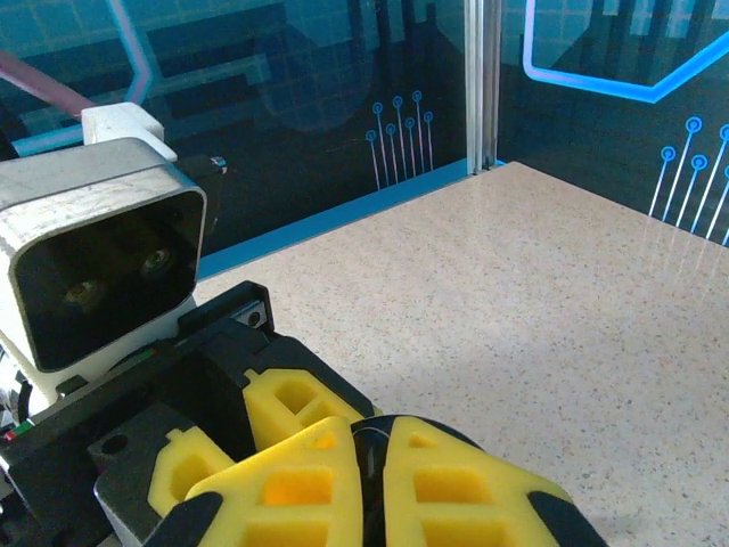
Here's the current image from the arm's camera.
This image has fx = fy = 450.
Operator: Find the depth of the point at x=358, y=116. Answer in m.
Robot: 0.70 m
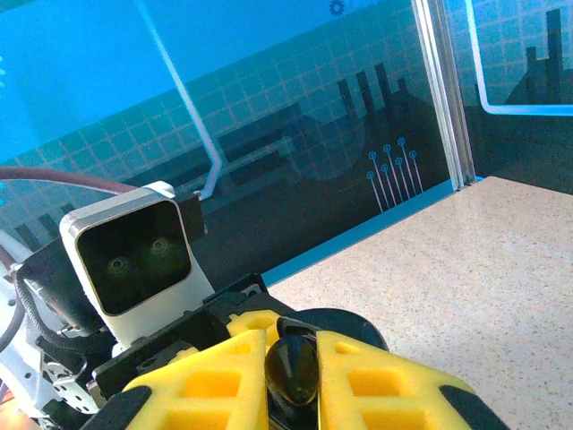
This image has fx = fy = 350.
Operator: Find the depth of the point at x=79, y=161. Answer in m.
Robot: 0.62 m
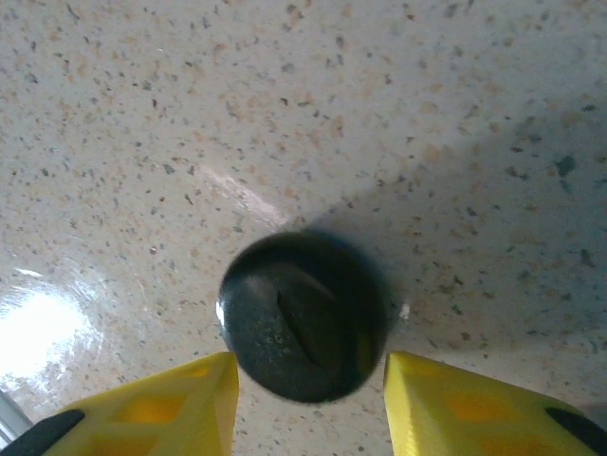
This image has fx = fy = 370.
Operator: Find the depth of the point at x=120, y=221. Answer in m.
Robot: 0.14 m
